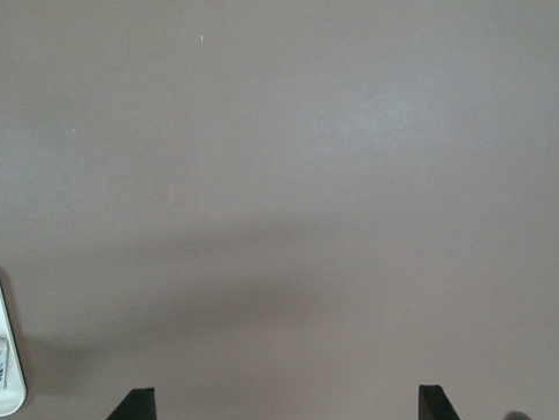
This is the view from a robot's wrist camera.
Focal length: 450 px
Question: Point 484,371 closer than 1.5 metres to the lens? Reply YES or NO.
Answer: YES.

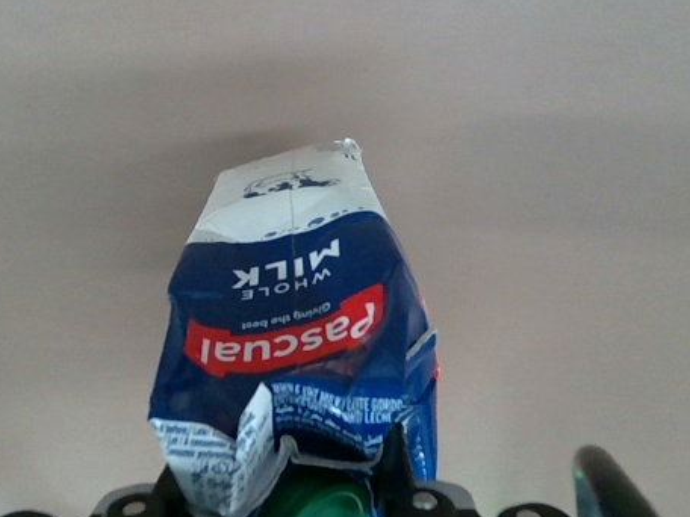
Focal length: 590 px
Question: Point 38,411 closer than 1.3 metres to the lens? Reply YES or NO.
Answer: YES.

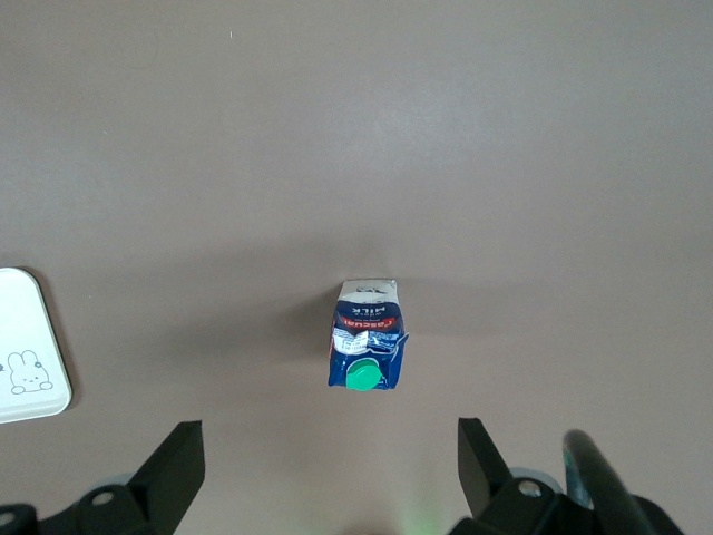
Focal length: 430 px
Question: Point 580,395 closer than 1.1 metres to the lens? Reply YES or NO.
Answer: YES.

